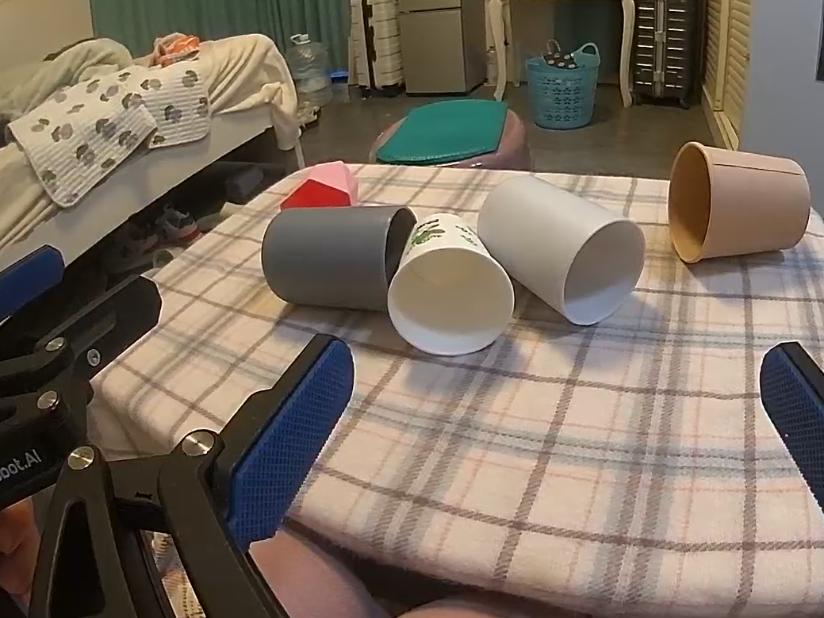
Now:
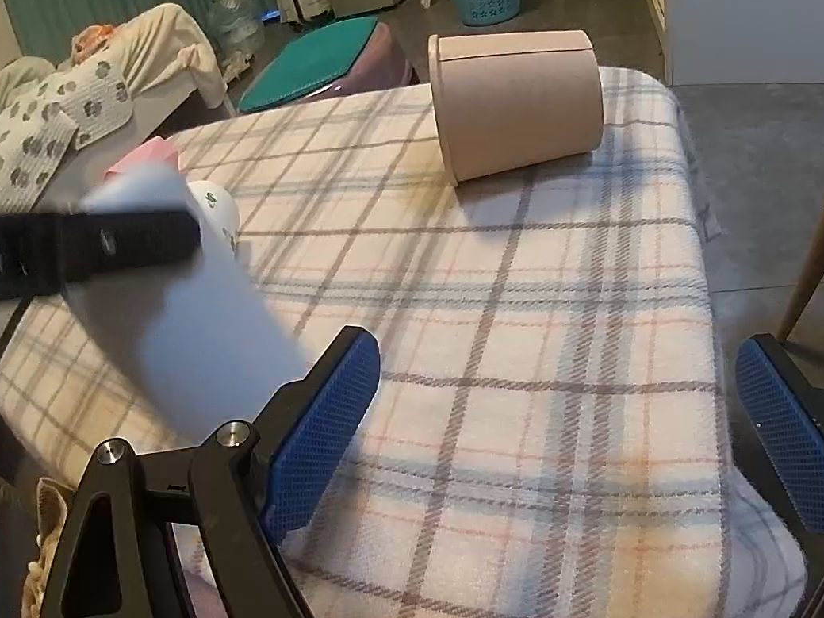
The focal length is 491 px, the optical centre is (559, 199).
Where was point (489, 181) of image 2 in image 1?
[715, 262]
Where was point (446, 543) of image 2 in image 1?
[767, 499]
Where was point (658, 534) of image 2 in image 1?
out of view
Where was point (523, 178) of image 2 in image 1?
[738, 263]
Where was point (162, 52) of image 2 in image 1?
[248, 81]
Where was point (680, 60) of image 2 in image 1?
hidden
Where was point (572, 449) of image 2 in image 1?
out of view
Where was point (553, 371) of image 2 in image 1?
hidden
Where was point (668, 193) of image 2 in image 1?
out of view
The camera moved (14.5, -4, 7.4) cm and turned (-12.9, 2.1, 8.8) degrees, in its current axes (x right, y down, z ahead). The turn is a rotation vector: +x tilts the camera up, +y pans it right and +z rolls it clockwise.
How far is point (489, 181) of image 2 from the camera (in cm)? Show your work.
Same point in image 1: (715, 262)
Lens distortion: small
Without the rotation = (715, 262) rotated by (12.9, -2.1, -8.8) degrees = (695, 128)
Shift in x = 695 - 489 = 206 px
Pixels from centre = 695 - 559 = 136 px
Depth = (focal length * move right - pixels from centre * move ahead) / shift = (491 * 14.5 - 136 * 7.4) / 206 = (7119.5 - 1006.4) / 206 = 6113.1 / 206 = 29.7 cm
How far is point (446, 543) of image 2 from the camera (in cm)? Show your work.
Same point in image 1: (767, 499)
Lens distortion: too large to triangulate
Depth: about 13.6 cm
